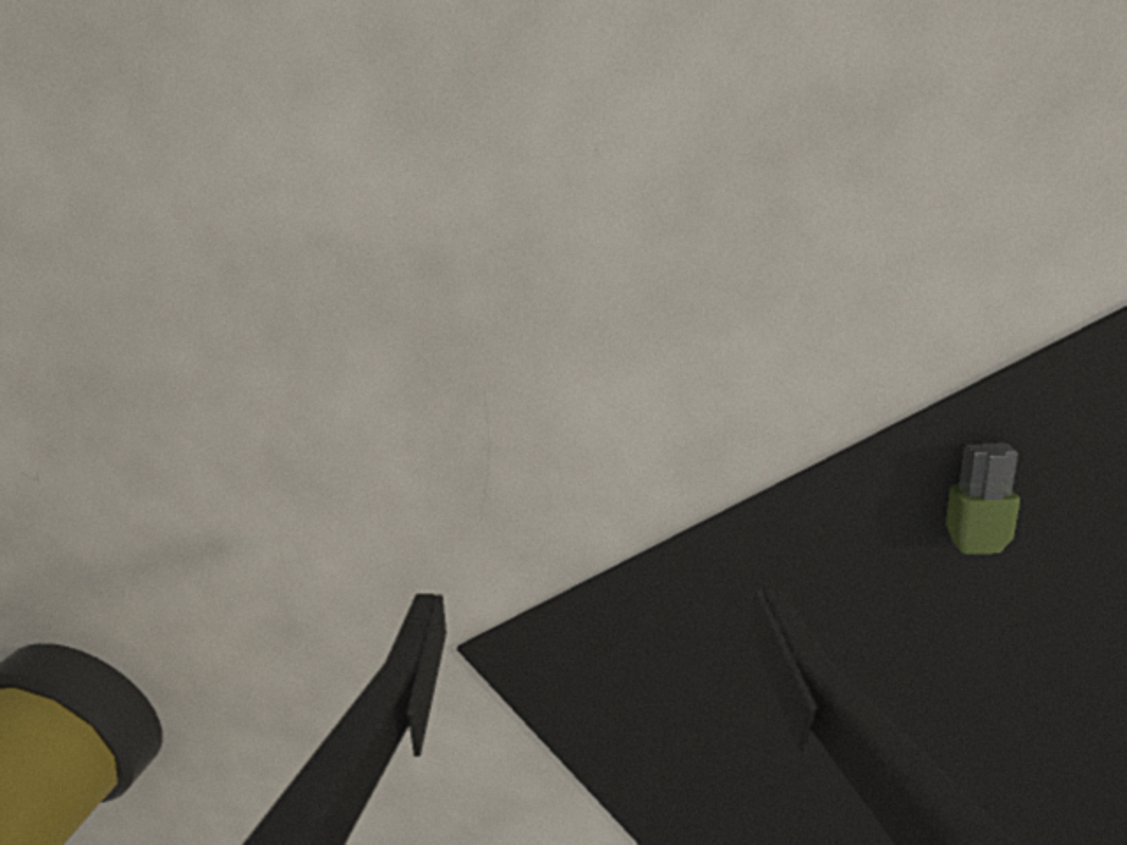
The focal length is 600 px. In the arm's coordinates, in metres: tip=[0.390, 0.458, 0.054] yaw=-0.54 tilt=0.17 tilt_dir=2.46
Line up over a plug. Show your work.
Plug: at (983, 499)
Where the gripper would land: (623, 437)
Error right in the picture ≈ 0.111 m
Error up in the picture ≈ -0.007 m
Picture right, in the arm's axes = (cos(yaw), sin(yaw)) = (cos(-0.54), sin(-0.54)) = (0.858, -0.514)
Picture up, in the arm's axes = (-sin(yaw), cos(yaw)) = (0.514, 0.858)
Move = error right × picture right + error up × picture up = 0.111 × (0.858, -0.514) + (-0.007) × (0.514, 0.858) = (0.092, -0.063) m
Target = tip + move = (0.390, 0.458) + (0.092, -0.063) = (0.482, 0.395) m
Length of the move = √(0.092² + (-0.063)²) = 0.112 m
Lined up before the move (within 0.02 m)? 0.112 ≥ 0.02, so no
